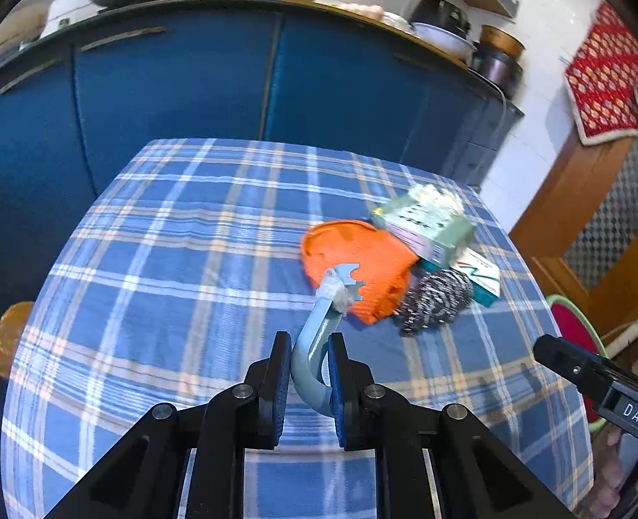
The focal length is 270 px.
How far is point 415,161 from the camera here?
83.8 centimetres

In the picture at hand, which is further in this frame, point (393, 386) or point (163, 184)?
point (163, 184)

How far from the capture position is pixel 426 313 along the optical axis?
177 millimetres

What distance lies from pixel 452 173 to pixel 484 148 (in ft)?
0.79

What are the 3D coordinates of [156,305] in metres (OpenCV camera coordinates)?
(-0.116, 0.032, 0.162)

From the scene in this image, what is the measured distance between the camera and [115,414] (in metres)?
0.10

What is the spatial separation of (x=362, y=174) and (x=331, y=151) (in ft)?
0.24

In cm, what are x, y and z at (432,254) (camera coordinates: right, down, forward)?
(9.7, -0.5, 21.3)

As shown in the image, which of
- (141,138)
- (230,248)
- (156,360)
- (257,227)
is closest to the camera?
(156,360)

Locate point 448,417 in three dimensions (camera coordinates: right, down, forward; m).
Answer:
(0.039, 0.047, 0.062)

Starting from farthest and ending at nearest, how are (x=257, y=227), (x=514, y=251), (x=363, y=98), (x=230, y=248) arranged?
(x=363, y=98)
(x=514, y=251)
(x=257, y=227)
(x=230, y=248)

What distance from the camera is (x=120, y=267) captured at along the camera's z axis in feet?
0.57

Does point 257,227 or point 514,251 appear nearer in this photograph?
point 257,227

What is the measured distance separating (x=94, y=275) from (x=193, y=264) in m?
0.09

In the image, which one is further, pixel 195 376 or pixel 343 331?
pixel 343 331

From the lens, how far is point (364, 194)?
0.31 meters

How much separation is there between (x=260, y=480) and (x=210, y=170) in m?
0.31

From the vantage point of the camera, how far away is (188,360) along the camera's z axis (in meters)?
0.14

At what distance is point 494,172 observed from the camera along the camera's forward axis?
1.16 m

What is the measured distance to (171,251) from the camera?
7.76 inches

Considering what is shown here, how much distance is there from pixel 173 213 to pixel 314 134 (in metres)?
0.46

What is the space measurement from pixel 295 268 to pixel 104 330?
15.7 centimetres

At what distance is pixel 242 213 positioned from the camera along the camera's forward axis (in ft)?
0.81
